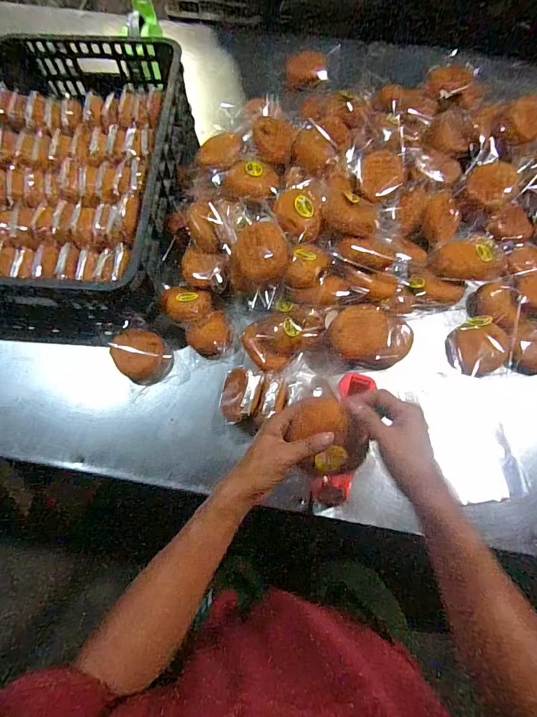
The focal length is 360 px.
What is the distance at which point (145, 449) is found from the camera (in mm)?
668

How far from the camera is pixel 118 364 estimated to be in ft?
2.248

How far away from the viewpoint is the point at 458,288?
2.301 ft

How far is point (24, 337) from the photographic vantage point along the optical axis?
73.2 centimetres

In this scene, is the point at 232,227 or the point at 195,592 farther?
the point at 232,227

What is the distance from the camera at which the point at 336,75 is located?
966 mm

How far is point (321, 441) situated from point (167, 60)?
86.7 centimetres

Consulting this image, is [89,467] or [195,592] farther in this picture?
[89,467]

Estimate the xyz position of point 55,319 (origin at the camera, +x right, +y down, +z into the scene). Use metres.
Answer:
(-0.415, -0.077, 0.710)

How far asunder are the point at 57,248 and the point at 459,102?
3.089 ft

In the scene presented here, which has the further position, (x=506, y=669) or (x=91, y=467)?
(x=91, y=467)

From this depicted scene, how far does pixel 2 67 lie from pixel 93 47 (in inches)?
7.88

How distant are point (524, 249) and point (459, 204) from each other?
16.0cm

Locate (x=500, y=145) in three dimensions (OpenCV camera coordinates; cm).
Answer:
(48.2, -44.2, 75.7)

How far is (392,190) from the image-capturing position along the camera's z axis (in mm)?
739

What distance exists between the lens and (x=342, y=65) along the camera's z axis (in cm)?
98.3

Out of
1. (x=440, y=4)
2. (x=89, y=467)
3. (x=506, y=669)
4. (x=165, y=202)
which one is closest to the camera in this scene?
(x=506, y=669)

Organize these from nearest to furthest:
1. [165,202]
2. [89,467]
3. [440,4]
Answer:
[89,467] → [165,202] → [440,4]

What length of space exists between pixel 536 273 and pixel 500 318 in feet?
0.524

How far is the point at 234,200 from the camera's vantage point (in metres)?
0.668

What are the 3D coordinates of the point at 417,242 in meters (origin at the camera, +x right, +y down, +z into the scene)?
(0.294, -0.228, 0.718)

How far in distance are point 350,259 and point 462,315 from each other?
10.63 inches

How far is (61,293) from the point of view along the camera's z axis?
67.6 cm
